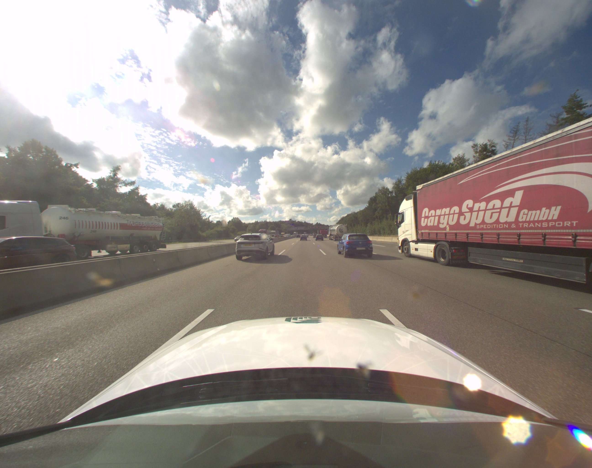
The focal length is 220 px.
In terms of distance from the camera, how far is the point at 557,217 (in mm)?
5563

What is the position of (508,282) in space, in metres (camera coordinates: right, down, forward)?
(6.10, 1.44, 6.50)

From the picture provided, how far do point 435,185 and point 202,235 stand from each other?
75.9m

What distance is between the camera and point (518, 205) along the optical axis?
6.57m

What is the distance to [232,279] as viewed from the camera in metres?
7.72

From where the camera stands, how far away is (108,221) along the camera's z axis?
60.6 ft

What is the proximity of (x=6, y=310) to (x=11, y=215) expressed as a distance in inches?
514

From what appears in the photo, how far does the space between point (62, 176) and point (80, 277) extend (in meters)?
44.5

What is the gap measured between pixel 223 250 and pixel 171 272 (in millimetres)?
7927

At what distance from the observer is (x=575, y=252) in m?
5.70

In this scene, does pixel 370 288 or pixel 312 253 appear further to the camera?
pixel 312 253

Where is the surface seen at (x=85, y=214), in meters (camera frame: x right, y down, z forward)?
(-16.30, -1.37, 16.82)

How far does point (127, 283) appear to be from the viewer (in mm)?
7399

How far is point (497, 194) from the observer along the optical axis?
23.9 ft

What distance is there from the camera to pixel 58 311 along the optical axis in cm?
466

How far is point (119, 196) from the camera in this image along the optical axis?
53387 millimetres

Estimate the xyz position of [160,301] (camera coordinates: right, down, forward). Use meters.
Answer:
(-3.32, 1.61, 5.27)

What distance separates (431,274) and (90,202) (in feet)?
197

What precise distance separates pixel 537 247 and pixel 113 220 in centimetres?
2633

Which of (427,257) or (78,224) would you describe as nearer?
(427,257)

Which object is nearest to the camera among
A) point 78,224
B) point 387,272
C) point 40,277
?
point 40,277

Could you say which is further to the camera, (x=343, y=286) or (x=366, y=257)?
(x=366, y=257)

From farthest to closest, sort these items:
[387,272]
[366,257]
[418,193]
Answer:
1. [366,257]
2. [418,193]
3. [387,272]
